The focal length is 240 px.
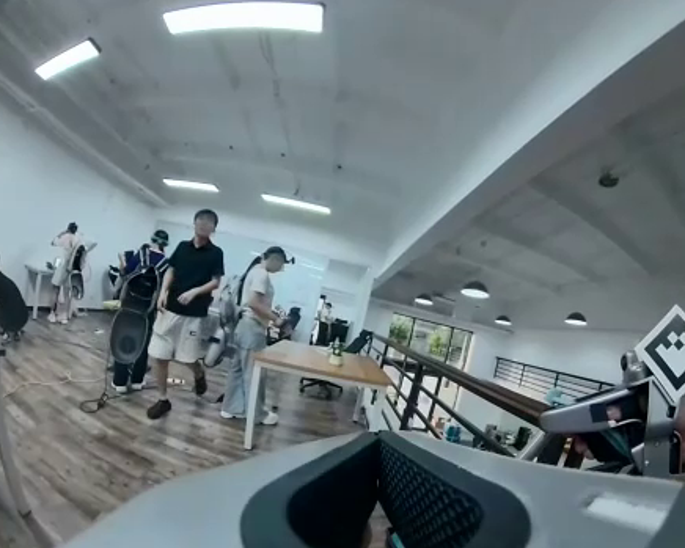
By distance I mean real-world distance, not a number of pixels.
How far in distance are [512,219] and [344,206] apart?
11.086 feet

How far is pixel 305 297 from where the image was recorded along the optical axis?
4938 millimetres

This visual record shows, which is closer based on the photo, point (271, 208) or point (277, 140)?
point (277, 140)

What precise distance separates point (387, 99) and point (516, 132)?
6.796ft

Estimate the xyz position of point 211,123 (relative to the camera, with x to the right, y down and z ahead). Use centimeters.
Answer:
(-225.4, -258.6, 362.1)

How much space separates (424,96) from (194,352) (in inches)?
137.46

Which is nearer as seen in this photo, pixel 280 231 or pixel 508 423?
pixel 280 231

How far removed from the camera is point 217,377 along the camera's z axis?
2784mm

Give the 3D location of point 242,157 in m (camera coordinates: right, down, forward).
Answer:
(-1.975, -2.300, 4.475)

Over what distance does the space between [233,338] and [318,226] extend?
3.678 metres

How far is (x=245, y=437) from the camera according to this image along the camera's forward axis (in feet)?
4.836

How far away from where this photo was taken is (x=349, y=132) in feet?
10.869

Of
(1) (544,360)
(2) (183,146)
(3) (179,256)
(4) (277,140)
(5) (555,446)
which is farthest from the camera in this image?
(1) (544,360)

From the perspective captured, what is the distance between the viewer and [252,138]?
3.897m

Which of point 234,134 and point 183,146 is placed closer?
point 234,134

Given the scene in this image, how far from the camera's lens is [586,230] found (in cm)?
286.6

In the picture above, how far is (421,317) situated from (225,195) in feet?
20.566

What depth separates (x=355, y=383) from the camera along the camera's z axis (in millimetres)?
1547

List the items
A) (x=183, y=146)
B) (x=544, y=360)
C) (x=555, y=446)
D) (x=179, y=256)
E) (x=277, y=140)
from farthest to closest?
(x=544, y=360), (x=183, y=146), (x=277, y=140), (x=179, y=256), (x=555, y=446)

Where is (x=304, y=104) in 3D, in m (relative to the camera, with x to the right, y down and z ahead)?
(-0.571, -2.314, 2.992)

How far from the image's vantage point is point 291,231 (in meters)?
5.222

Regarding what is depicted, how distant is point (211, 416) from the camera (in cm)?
180.3

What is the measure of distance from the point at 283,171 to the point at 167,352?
3974 millimetres
